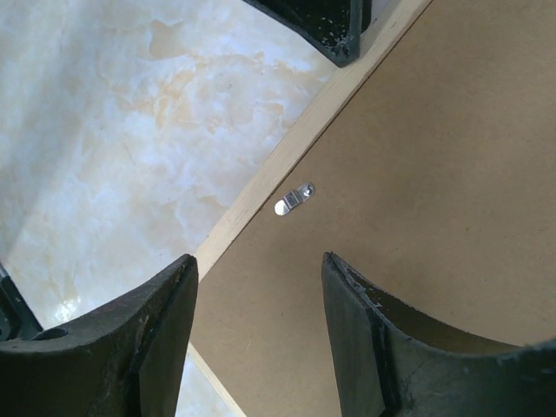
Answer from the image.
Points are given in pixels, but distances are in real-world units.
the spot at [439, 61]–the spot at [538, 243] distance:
9.0cm
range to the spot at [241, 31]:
23.7cm
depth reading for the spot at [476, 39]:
16.7cm
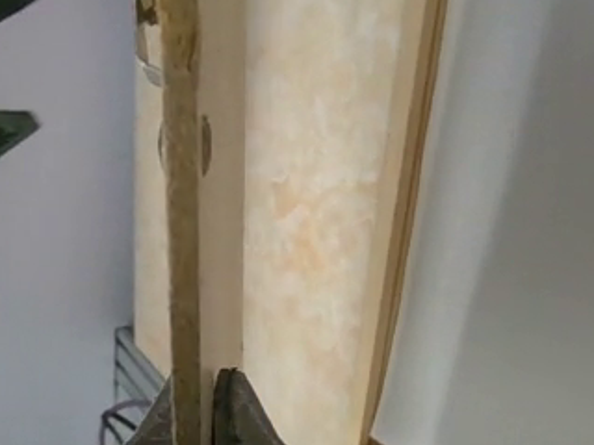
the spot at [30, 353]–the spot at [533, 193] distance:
69.9cm
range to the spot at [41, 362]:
92.1cm
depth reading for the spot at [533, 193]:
37.8cm
